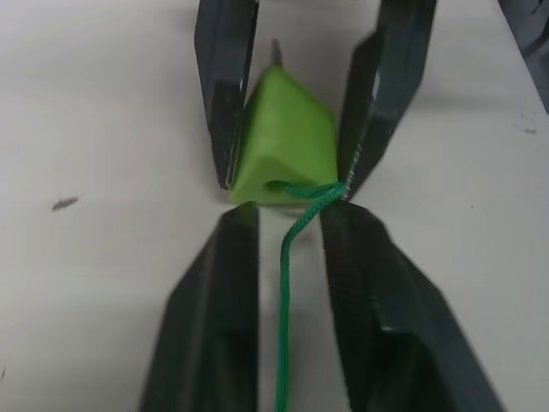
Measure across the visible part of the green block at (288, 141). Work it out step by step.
Actual span ≈ 2.7 cm
Opposite edges: (243, 133), (335, 150)
Span in pixels = sqrt((335 - 243)^2 + (150 - 133)^2) = 94 px
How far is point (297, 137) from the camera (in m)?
0.10
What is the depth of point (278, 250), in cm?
10.7
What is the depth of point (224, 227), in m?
0.08
